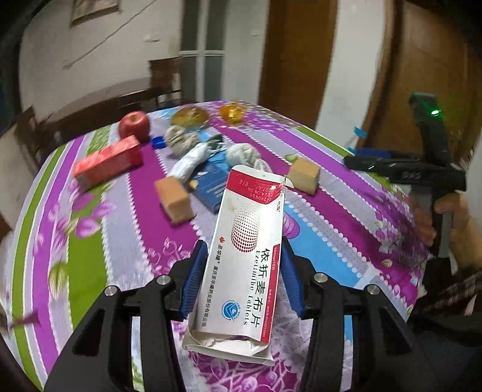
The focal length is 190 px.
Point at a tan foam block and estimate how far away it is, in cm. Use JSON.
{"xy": [303, 173], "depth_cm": 24.4}
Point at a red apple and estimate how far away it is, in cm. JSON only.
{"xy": [136, 124], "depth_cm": 31.1}
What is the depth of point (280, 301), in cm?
14.6
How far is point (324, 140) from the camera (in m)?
0.427
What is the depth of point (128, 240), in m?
0.177
